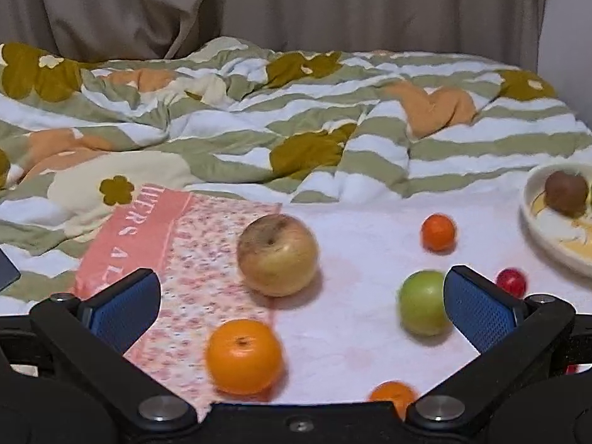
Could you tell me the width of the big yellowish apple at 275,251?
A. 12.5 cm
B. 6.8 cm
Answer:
B.
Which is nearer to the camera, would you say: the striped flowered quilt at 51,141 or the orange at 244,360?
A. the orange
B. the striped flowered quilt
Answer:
A.
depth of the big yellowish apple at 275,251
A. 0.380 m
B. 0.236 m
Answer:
A.
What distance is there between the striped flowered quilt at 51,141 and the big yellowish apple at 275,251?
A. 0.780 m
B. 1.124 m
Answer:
A.
